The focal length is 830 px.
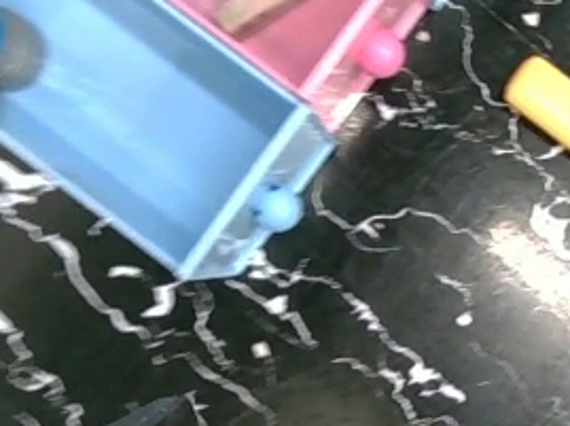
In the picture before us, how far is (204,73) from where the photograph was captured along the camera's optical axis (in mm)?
375

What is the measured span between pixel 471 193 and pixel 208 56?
4.93 inches

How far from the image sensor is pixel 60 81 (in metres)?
0.39

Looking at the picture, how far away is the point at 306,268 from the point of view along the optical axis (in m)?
0.37

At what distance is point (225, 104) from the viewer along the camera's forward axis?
0.37 m

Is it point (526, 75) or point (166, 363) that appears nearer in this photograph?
point (526, 75)

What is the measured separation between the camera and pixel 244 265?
37.1cm

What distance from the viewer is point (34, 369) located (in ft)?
1.25

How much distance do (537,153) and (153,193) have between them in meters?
0.17

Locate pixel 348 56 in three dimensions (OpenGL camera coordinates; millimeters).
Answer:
(24, 57, -313)

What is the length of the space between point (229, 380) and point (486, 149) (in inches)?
5.99

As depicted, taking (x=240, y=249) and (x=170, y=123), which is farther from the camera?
(x=170, y=123)

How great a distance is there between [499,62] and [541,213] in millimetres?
69

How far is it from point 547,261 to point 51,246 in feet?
0.71

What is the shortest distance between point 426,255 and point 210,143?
10.5 centimetres

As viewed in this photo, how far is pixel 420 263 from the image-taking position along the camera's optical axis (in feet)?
1.19

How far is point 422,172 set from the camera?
366mm

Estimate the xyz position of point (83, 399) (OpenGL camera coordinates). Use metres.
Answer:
(-0.087, -0.082, -0.376)

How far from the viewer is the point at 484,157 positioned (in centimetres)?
36.3

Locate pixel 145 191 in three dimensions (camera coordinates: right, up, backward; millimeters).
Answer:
(-58, 8, -377)

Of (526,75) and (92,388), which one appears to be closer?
(526,75)
